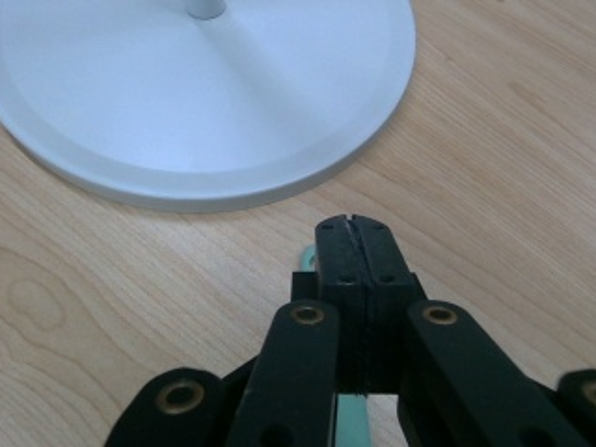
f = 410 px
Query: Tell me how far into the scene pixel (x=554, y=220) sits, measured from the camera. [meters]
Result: About 0.180 meters from the camera.
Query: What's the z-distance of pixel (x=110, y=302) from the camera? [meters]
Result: The camera is 0.154 meters from pixel (x=110, y=302).
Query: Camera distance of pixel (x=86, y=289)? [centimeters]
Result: Its depth is about 15.5 centimeters.
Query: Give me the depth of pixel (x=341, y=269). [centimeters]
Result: Roughly 8.1 centimeters.
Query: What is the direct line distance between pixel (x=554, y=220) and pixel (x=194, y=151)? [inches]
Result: 6.4 inches
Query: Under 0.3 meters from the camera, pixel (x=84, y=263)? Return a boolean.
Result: true
